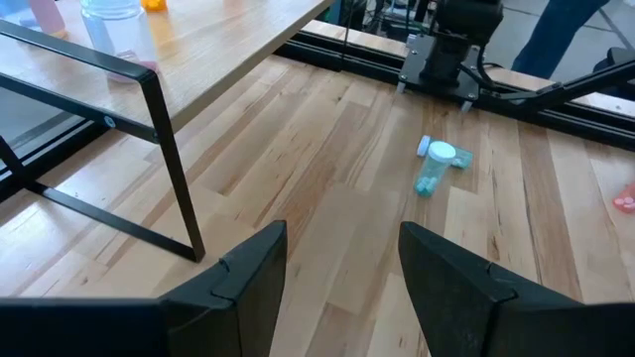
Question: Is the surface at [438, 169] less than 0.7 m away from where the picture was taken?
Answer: yes

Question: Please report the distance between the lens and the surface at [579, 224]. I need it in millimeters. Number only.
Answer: 363

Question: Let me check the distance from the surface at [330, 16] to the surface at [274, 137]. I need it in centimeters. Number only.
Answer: 144.9

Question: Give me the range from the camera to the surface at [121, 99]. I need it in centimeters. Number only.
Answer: 19.5

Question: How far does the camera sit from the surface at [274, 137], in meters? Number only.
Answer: 0.416

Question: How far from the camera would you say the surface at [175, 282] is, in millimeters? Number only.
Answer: 270

